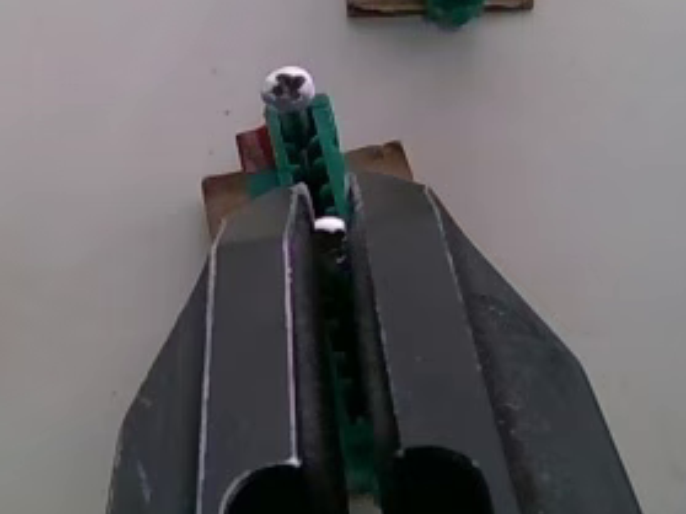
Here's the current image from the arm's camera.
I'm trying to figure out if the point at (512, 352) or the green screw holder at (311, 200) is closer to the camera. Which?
The point at (512, 352)

